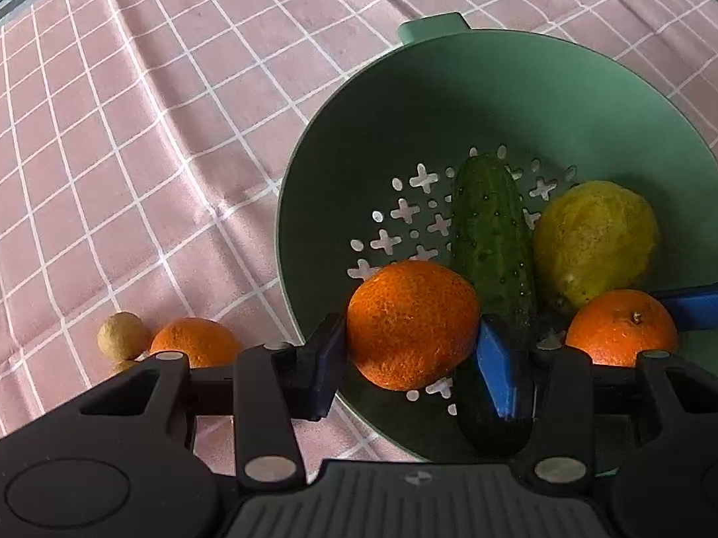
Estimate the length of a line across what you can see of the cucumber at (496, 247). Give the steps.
Real size ≈ 3.7 cm
Opposite edges: (451, 253), (532, 244)
Apparent size = √((532 - 451)² + (253 - 244)²) = 81 px
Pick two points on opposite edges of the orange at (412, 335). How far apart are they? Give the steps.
Real size ≈ 3.9 cm
Opposite edges: (412, 261), (412, 389)
Apparent size = 389 - 261 = 128 px
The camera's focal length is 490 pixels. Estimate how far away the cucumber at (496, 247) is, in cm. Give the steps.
Depth = focal length × real size / apparent size = 490 × 3.7 / 81 = 22.4 cm
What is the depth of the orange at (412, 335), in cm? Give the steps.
Depth = focal length × real size / apparent size = 490 × 3.9 / 128 = 14.9 cm
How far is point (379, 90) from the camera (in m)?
0.221
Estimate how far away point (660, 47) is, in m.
0.339
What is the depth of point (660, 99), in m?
0.213
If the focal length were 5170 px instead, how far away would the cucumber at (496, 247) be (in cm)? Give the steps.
Depth = focal length × real size / apparent size = 5170 × 3.7 / 81 = 236.2 cm
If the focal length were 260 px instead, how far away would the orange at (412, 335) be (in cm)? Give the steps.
Depth = focal length × real size / apparent size = 260 × 3.9 / 128 = 7.9 cm
